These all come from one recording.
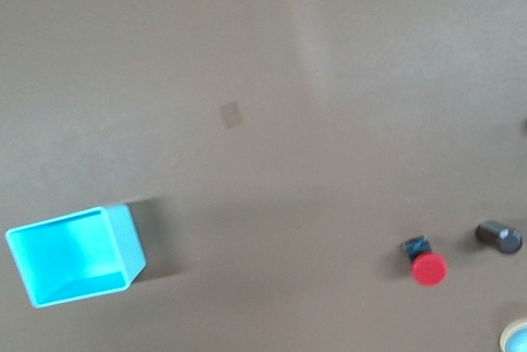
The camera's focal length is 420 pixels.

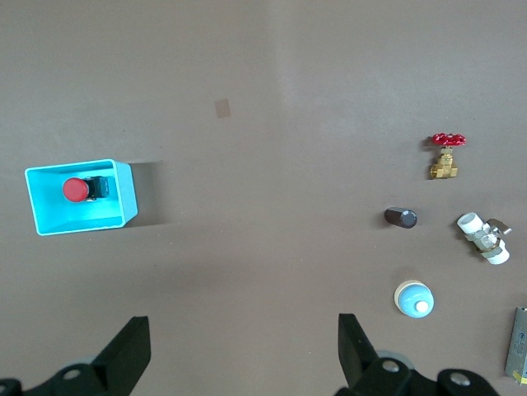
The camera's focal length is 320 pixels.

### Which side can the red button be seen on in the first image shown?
Right

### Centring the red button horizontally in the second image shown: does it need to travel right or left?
Right

